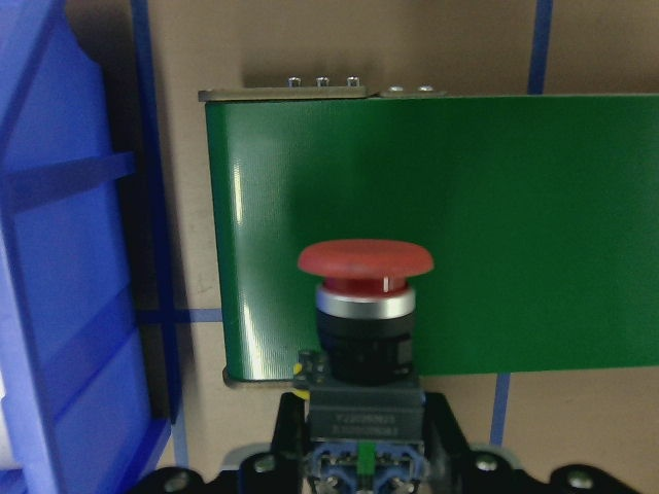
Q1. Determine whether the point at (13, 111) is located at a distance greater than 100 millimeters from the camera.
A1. yes

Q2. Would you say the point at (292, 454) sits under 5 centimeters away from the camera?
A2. no

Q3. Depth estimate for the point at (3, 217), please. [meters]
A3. 0.17 meters

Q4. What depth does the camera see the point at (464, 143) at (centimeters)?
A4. 24 centimeters

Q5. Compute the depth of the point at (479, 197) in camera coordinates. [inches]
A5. 10 inches

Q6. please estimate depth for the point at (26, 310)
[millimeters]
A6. 185 millimeters

